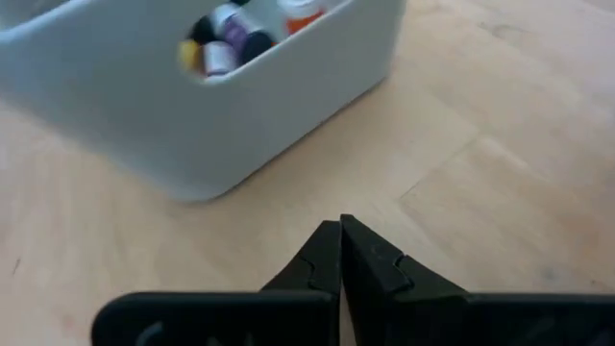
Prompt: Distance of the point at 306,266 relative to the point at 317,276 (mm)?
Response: Somewhere around 5 mm.

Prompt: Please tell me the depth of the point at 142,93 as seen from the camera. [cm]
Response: Its depth is about 8.0 cm.

